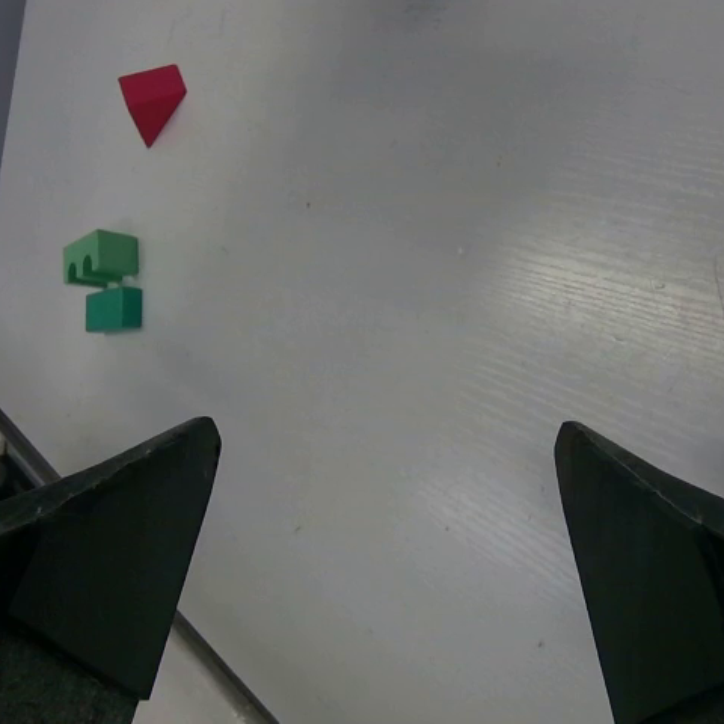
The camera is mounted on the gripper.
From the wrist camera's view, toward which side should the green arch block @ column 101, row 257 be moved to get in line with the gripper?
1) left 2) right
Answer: 2) right
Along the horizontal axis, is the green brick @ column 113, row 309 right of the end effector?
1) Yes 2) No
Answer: 2) No
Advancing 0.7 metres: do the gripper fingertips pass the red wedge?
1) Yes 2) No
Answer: 1) Yes
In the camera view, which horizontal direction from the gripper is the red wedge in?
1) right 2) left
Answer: 2) left
